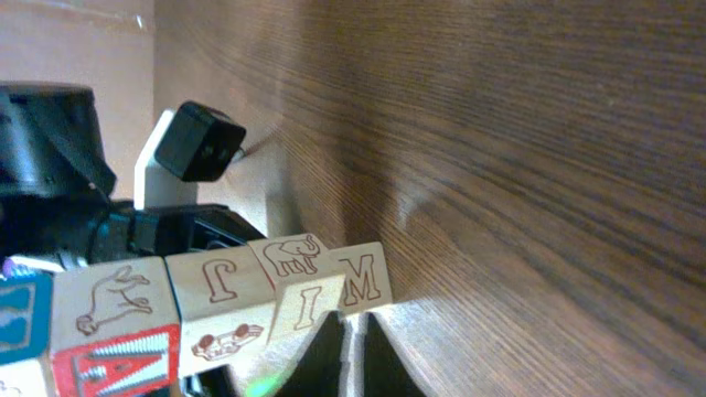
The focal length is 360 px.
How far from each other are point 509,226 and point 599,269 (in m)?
0.03

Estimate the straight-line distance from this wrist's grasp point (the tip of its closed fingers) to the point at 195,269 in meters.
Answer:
0.06

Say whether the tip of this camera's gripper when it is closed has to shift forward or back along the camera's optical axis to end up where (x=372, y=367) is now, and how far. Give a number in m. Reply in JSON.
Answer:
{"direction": "back", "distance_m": 0.031}

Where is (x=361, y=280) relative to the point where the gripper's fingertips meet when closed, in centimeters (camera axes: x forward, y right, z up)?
(6.4, 0.5, -0.2)

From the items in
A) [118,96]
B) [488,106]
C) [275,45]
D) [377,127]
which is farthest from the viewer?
[118,96]

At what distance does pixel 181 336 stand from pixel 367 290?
78 mm

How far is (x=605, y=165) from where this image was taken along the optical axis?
0.309 ft

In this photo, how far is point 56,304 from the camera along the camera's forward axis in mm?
97

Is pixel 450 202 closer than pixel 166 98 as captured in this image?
Yes

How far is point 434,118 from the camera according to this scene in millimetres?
141

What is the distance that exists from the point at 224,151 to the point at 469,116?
0.16m

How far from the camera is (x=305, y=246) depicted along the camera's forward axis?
14.6 cm

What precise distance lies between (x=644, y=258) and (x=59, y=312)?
154 millimetres

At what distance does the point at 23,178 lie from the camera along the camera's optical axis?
0.21 meters

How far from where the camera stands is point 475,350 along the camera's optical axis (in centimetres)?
13.1

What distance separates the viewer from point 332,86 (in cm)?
19.6

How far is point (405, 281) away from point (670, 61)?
0.375 ft

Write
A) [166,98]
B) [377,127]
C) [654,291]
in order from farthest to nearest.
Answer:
[166,98]
[377,127]
[654,291]

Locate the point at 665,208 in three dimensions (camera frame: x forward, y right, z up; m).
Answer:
(0.085, 0.075, -0.003)

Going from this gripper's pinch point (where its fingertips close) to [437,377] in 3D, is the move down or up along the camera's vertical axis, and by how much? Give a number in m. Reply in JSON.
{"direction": "down", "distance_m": 0.039}

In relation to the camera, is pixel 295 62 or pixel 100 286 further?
pixel 295 62

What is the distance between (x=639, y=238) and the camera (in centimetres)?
8.9

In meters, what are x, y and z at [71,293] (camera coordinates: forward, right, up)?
(0.100, -0.079, -0.027)

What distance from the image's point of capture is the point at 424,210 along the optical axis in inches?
5.81

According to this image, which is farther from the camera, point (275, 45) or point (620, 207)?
point (275, 45)

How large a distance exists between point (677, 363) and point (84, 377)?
0.15 meters

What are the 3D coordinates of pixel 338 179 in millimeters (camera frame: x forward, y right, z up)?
(198, -6, 10)
